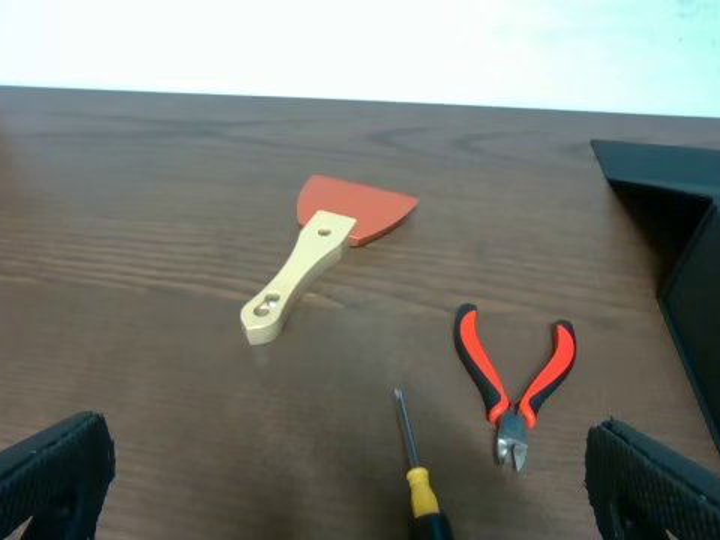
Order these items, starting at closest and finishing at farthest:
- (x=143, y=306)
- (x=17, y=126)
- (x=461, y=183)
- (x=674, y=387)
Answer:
(x=674, y=387), (x=143, y=306), (x=461, y=183), (x=17, y=126)

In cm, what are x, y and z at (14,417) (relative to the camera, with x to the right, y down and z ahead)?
(-19.0, 8.1, 26.1)

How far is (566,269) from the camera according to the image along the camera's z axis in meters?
0.36

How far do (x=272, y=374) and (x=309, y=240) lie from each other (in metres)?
0.11

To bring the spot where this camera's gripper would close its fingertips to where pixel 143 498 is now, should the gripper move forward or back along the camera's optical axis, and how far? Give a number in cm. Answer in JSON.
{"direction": "forward", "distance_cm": 13.5}

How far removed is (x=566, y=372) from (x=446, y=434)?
7.9cm

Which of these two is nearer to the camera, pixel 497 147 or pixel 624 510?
pixel 624 510

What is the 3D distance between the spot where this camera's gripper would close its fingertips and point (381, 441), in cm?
16.9

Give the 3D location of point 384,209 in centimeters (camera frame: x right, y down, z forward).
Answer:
(2.0, -4.9, 39.3)

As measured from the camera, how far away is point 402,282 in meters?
0.35

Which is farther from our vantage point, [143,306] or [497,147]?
[497,147]

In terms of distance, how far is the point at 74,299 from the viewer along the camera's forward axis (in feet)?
1.09

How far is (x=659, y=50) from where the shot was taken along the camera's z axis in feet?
1.73

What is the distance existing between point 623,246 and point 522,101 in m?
0.27

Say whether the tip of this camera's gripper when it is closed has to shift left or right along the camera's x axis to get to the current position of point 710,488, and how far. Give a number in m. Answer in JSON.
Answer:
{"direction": "right", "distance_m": 0.051}

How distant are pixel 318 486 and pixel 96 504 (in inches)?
6.31

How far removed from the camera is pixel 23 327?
31.1cm

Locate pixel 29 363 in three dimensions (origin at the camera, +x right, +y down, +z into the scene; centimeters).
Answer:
(-20.1, 5.7, 28.9)

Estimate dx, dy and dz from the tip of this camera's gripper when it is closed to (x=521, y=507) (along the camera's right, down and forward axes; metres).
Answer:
(0.078, 0.078, 0.133)

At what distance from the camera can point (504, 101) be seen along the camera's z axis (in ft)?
1.91

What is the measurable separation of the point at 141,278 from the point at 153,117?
0.953 ft

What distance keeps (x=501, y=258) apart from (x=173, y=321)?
23.9 cm

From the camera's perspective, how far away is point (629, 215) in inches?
16.32

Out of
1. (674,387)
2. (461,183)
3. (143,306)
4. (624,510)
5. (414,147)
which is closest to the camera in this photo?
(624,510)

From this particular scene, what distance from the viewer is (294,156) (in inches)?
19.19

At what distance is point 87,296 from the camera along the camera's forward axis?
1.095 feet

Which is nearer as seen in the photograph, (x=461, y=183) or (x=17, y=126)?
(x=461, y=183)
